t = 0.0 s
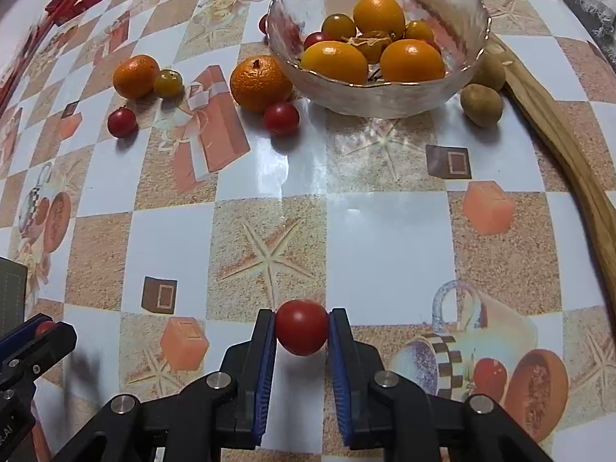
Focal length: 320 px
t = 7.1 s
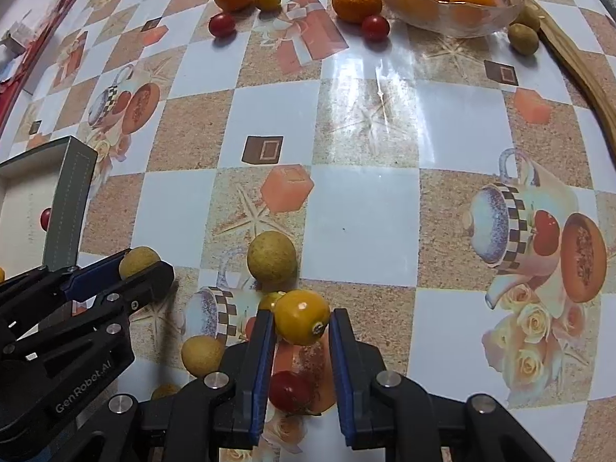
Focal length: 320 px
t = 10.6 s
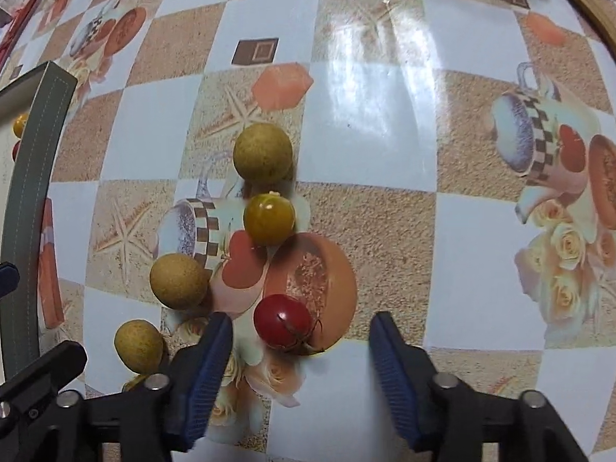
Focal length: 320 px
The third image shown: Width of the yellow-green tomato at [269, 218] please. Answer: Maybe 2.1 cm.
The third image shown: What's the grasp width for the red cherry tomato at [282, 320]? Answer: It measures about 2.4 cm.
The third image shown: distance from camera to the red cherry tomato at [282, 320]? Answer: Around 11.8 cm.
